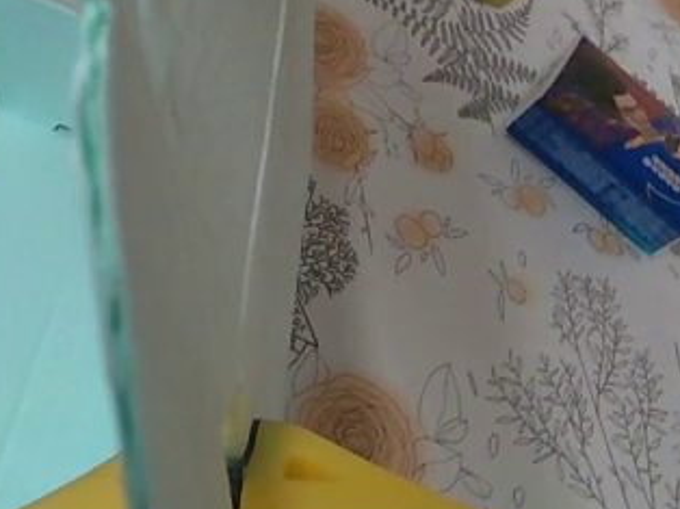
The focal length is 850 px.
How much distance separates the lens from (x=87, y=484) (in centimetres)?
7.8

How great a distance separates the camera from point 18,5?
20.2 centimetres

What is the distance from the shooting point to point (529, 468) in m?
0.275

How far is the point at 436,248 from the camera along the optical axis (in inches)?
11.64

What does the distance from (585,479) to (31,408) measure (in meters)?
0.174

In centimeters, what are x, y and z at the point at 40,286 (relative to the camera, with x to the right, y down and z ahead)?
(-7.7, 0.9, 21.1)

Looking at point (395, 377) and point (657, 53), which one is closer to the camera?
point (395, 377)

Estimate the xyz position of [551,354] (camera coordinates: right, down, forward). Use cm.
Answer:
(6.9, 3.2, 30.0)

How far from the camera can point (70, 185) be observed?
227 millimetres

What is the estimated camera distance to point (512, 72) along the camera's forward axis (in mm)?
360

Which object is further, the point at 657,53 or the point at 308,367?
the point at 657,53

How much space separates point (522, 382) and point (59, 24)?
183 millimetres

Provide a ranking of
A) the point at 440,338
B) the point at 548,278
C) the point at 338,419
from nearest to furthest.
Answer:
the point at 338,419 → the point at 440,338 → the point at 548,278

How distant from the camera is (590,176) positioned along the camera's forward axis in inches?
13.07

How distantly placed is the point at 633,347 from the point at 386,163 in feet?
0.357

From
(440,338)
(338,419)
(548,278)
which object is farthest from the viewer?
(548,278)

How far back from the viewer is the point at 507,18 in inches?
14.80

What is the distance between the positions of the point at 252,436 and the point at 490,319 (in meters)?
0.213

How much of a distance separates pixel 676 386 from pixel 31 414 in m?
0.227

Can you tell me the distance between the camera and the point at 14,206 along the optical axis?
216mm

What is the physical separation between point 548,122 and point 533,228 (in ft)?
0.131

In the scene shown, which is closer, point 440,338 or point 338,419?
point 338,419

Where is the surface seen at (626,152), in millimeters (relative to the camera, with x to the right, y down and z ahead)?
(103, -38, 323)
